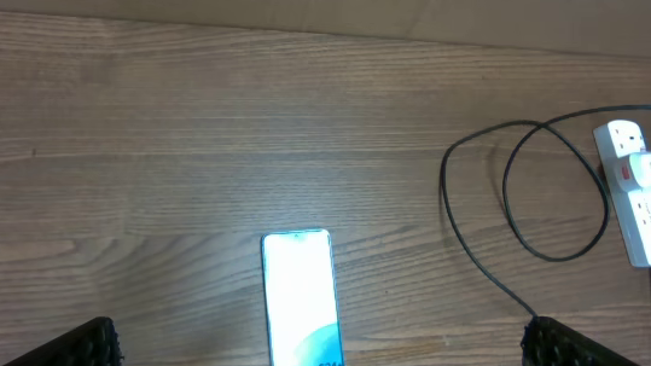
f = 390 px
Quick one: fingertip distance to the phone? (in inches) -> 12.9 inches
